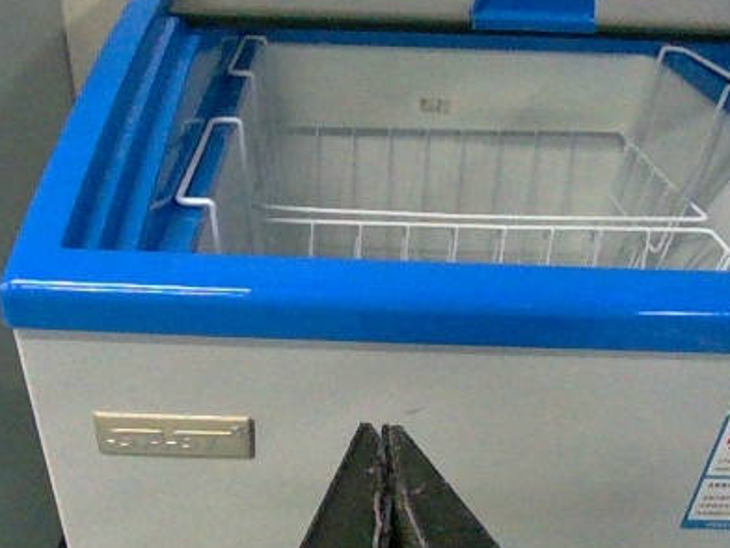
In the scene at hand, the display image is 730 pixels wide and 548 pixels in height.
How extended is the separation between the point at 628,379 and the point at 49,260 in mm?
239

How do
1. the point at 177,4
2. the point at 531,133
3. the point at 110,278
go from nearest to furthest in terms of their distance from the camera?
the point at 110,278 < the point at 177,4 < the point at 531,133

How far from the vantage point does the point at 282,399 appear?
0.311m

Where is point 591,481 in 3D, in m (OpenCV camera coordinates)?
(0.102, 0.095, 0.342)

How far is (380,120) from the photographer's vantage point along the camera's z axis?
2.614 feet

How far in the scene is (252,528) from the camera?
1.149 feet

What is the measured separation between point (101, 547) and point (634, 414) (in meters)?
0.256

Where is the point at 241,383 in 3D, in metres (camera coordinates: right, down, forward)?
(-0.052, 0.045, 0.306)

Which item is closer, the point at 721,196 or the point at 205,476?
the point at 205,476

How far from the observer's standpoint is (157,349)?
29.5cm

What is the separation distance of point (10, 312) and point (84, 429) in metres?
0.065

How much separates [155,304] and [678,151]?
58.8 cm

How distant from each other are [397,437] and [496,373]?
22.2 centimetres

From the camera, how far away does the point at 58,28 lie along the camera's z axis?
78.7 centimetres

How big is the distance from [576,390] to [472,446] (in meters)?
0.051

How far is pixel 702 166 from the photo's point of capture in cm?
67.0

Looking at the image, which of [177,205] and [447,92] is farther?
[447,92]

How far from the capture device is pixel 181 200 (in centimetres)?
39.1

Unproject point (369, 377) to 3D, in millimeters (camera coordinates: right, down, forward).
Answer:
(2, 43, 306)

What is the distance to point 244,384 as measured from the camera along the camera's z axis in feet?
1.005

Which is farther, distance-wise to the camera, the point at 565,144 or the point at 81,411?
the point at 565,144

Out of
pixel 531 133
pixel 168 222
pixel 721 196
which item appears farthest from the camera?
pixel 531 133

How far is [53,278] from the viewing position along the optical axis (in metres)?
0.278
